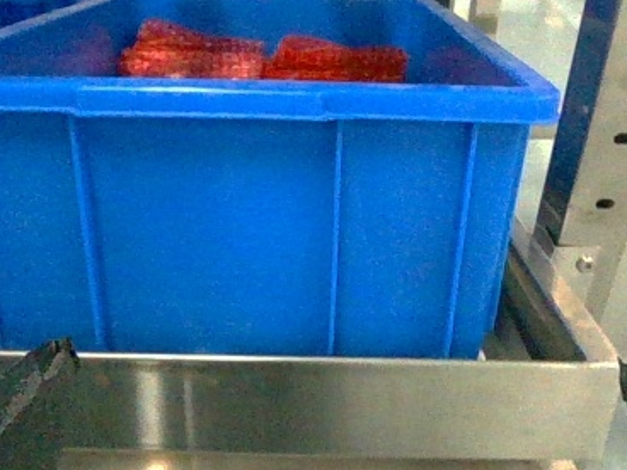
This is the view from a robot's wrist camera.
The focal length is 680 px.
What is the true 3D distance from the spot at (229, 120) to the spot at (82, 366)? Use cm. about 16.1 cm
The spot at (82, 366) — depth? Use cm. about 37.7 cm
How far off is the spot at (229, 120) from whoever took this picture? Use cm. about 33.5 cm
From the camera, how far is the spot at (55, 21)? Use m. about 0.548 m
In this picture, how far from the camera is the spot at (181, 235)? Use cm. about 36.8 cm
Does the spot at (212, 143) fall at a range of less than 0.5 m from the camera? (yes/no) yes
